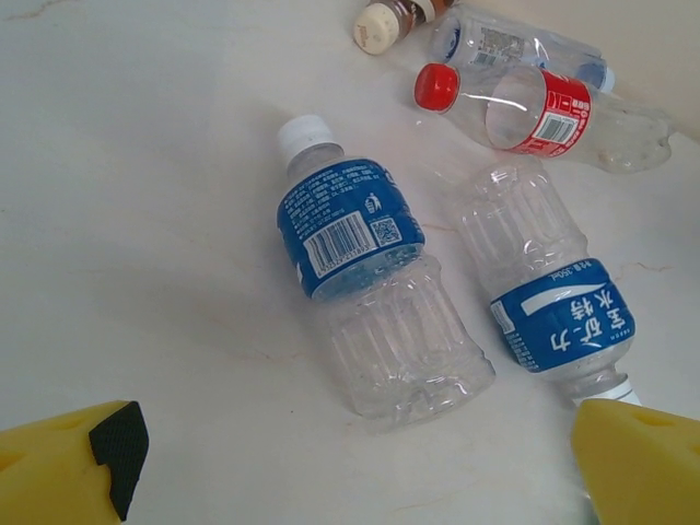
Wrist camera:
If every pixel's x is replaced by the image width minus x, which side of the blue-labelled bottle at (411, 363) does the white cap at (304, 131) land on, left or right? Return JSON.

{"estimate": "right"}

Rotate this image 180 degrees: would the blue-labelled bottle at (411, 363) then appear higher than the white cap at (304, 131)? Return JSON.

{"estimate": "yes"}

If this picture were rotated 90 degrees counterclockwise, which of the blue-labelled bottle at (411, 363) or the white cap at (304, 131) would be further left? Return JSON.

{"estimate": "the white cap"}

If someone pokes the left side of the white cap at (304, 131) from the camera's perspective, does it slide farther or closer with respect to the blue-labelled bottle at (411, 363)? Return JSON.

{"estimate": "closer"}

